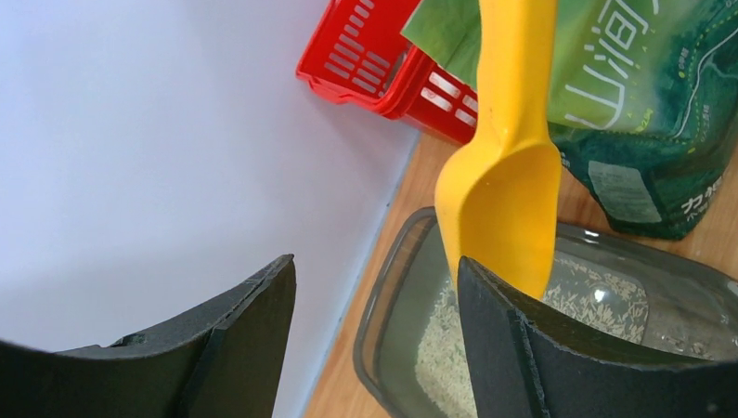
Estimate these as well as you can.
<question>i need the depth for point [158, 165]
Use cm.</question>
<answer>About 55.4 cm</answer>
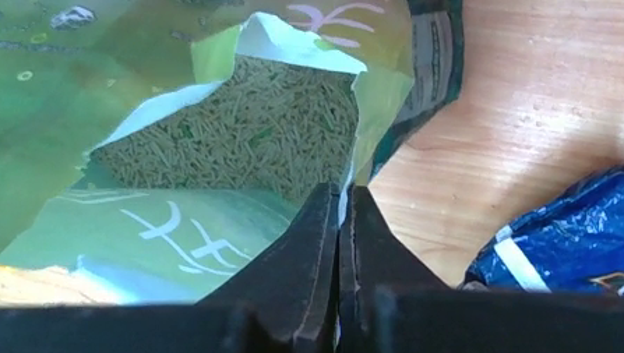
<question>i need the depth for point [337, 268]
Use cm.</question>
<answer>About 9.4 cm</answer>
